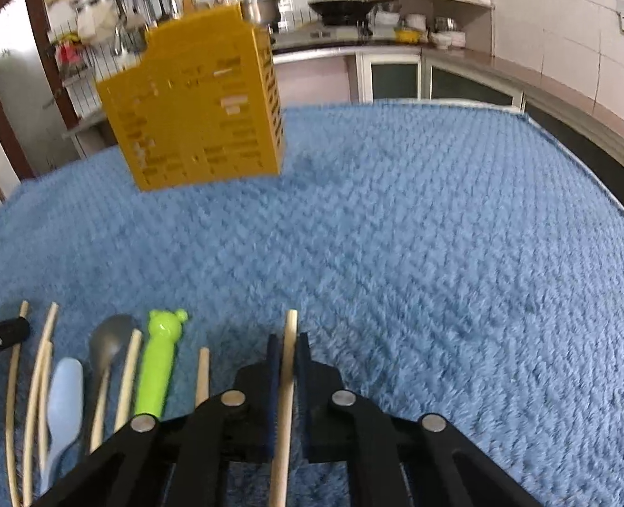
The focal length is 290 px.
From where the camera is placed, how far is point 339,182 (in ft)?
0.774

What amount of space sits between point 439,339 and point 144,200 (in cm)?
27.4

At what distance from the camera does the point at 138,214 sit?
0.235m

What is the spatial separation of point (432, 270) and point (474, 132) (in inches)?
10.05

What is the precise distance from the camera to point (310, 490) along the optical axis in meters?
0.090

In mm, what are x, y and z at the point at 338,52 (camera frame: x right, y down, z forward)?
(119, -777, 938)

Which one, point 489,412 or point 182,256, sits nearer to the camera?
point 489,412

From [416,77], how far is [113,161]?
1.256 metres

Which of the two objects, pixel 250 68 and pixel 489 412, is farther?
pixel 250 68

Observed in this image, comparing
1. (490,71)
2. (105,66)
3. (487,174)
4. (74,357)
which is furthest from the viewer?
(105,66)

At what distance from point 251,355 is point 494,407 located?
0.123 metres

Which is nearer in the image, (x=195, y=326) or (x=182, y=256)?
(x=195, y=326)

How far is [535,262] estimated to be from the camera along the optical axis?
16.0cm

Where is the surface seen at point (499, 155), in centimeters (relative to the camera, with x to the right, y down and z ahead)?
(21.1, -10.9, 26.5)

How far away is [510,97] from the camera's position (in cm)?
70.4

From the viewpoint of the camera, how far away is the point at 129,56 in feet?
3.363

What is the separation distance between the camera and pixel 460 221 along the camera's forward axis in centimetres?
19.5

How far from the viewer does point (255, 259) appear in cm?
18.2

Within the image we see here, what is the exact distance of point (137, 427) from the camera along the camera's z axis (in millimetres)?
52

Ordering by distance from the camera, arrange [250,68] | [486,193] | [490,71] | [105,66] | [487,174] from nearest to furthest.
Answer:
[250,68], [486,193], [487,174], [490,71], [105,66]

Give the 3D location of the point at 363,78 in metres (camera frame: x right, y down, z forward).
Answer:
(0.228, -0.722, 1.045)

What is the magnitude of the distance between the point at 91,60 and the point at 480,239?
5.952ft

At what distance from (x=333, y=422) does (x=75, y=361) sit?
15.4cm
